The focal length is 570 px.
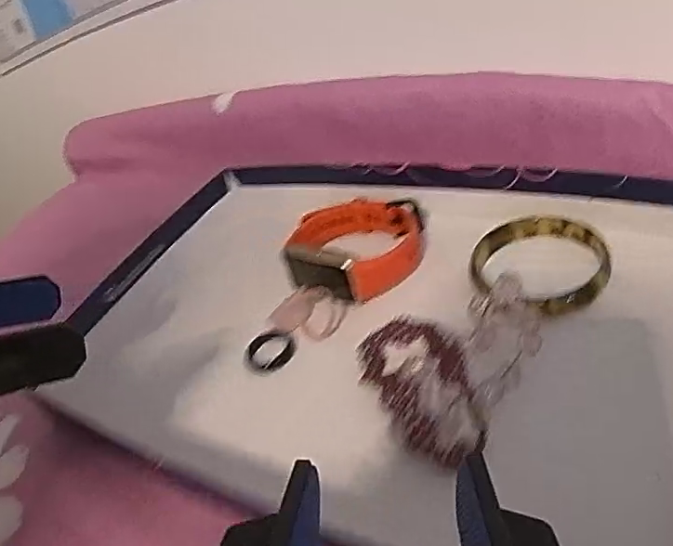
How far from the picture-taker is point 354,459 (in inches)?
7.58

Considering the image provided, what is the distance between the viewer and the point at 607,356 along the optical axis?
19.2 centimetres

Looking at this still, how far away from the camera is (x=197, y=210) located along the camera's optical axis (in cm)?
34.3

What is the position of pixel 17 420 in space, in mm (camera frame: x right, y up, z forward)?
(-181, -77, 275)

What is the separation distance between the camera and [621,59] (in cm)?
27.7

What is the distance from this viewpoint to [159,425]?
0.236 m

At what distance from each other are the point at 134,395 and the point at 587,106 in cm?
28.3

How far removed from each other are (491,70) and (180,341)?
0.793 feet

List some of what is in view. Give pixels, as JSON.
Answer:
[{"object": "tortoiseshell bangle", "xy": [540, 261]}, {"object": "orange watch", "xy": [363, 247]}, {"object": "black ring", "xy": [272, 351]}, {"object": "purple beaded bracelet", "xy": [424, 386]}, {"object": "clear bead strand", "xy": [503, 335]}]

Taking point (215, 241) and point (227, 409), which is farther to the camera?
point (215, 241)

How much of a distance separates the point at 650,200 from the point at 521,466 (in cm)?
13.6

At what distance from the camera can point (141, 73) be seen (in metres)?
0.516

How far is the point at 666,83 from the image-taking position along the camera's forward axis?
26.5 cm

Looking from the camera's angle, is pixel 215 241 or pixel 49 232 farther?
pixel 49 232

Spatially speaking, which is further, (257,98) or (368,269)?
(257,98)

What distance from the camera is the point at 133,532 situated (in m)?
0.196

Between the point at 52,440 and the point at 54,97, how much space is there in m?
0.534

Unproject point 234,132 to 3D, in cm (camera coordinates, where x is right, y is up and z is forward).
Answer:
(-8.4, 11.6, 45.3)
